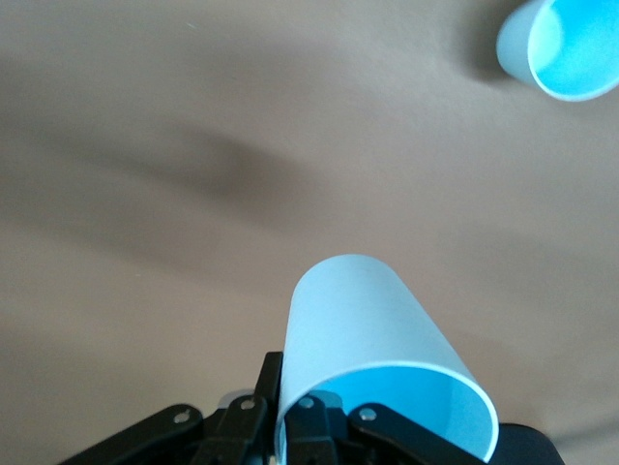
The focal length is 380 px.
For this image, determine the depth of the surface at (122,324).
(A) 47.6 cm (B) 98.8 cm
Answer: A
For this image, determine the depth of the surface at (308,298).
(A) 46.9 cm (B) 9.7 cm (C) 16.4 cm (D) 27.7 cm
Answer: C
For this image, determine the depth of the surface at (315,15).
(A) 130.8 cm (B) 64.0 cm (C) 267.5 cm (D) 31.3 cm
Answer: D
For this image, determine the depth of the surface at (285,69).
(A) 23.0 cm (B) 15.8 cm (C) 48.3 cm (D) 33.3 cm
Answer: D
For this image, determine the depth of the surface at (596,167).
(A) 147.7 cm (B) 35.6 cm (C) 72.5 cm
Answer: B
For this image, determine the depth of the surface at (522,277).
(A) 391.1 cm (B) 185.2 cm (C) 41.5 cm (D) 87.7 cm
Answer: C
